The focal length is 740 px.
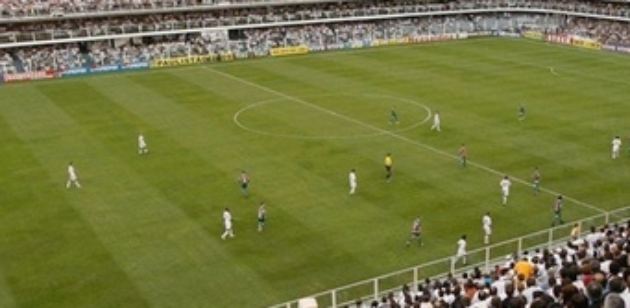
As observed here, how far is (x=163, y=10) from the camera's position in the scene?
65.5 metres

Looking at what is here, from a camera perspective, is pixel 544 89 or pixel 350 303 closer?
pixel 350 303

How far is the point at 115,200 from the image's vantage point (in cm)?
2992

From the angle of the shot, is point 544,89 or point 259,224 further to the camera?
point 544,89

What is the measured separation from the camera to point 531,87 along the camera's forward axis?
49.4 meters

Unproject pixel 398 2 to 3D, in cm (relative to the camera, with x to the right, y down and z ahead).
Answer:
(871, -1584, 7682)

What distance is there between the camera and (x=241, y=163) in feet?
112

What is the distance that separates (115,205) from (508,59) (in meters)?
40.5

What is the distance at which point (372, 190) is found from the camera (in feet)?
99.0

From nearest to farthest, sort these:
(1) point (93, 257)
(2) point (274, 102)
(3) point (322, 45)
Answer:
(1) point (93, 257) → (2) point (274, 102) → (3) point (322, 45)

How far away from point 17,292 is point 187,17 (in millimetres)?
48291

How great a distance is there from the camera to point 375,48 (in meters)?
67.6

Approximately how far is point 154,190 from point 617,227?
18.1 metres

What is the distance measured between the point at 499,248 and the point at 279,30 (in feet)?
160

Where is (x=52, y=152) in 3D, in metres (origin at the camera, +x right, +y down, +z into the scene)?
(-12.97, -0.09, 36.71)

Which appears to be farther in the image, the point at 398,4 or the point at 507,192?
the point at 398,4

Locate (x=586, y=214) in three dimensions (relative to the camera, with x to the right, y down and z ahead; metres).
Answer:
(10.11, 2.27, 27.21)

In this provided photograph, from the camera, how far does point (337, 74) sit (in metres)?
55.5

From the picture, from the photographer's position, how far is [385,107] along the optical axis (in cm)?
4429

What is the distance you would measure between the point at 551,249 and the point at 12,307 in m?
16.0

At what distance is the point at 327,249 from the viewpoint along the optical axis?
24797 millimetres

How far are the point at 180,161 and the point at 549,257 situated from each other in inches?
813

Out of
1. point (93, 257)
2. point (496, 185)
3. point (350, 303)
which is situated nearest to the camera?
point (350, 303)
